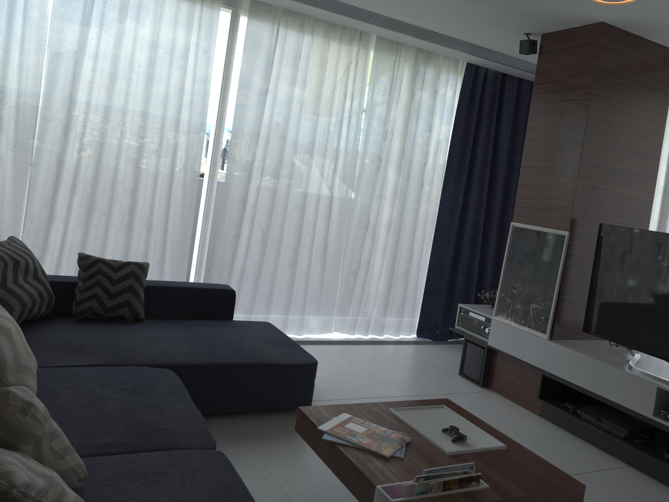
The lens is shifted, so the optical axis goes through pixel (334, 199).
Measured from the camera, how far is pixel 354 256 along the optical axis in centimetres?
493

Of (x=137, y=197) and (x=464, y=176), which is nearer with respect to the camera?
(x=137, y=197)

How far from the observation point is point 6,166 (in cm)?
375

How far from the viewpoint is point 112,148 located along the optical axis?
159 inches

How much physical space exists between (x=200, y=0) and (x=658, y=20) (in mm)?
3030

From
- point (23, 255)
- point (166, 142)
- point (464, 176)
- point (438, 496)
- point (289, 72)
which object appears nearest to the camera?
point (438, 496)

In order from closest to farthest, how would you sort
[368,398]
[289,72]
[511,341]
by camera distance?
[368,398]
[511,341]
[289,72]

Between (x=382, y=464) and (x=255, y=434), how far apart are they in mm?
1043

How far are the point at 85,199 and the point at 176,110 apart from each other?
2.90 ft

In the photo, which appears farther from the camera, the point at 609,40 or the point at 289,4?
the point at 289,4

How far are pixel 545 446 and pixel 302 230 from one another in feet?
7.58

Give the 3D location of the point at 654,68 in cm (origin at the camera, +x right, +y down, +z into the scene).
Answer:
(218, -89, 392)

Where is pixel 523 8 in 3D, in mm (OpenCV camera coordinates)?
(1186, -1199, 3618)

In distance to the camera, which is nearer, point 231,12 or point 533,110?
point 533,110

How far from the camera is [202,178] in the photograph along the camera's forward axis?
14.5 feet

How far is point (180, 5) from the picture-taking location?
163 inches

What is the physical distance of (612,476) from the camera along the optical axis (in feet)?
9.83

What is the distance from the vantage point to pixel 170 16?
4140 mm

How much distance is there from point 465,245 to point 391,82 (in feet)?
5.57

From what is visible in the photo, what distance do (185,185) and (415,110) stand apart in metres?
2.11

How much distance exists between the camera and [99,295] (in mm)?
3281

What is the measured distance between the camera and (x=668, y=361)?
318cm

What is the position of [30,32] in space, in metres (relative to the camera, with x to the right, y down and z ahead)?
(-1.97, -1.08, 3.74)
